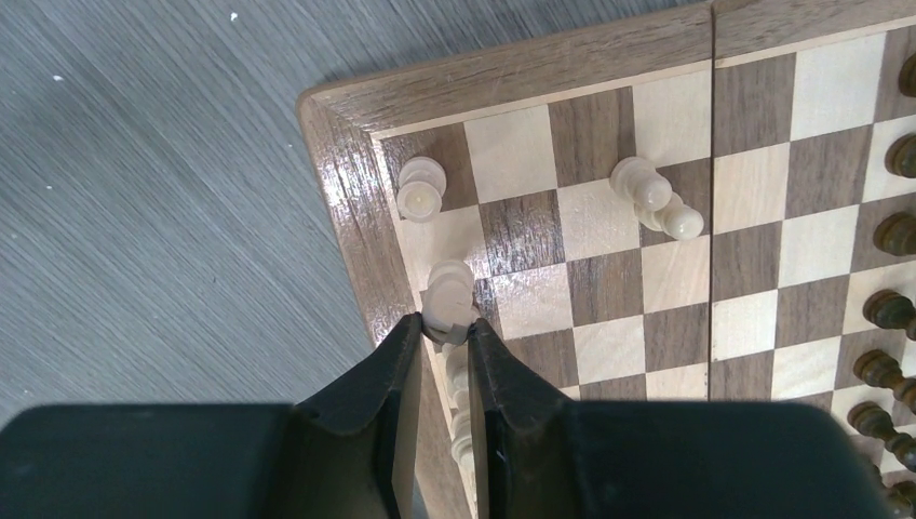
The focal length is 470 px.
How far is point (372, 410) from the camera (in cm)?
7.1
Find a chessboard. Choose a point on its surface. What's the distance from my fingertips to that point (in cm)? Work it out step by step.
Where the fingertips would meet: pixel (442, 322), depth ≈ 14.9 cm
Chessboard: pixel (641, 316), depth ≈ 19.7 cm
Ahead = object depth - fingertip depth = 19.7 - 14.9 = 4.8 cm
Right of the fingertips ≈ 8.3 cm
Down from the fingertips ≈ 0.3 cm
Distance = √(ahead² + right² + down²) = √(4.8² + 8.3² + 0.3²) = 9.6 cm
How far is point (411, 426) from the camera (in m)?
0.10
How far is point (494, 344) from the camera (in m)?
0.11
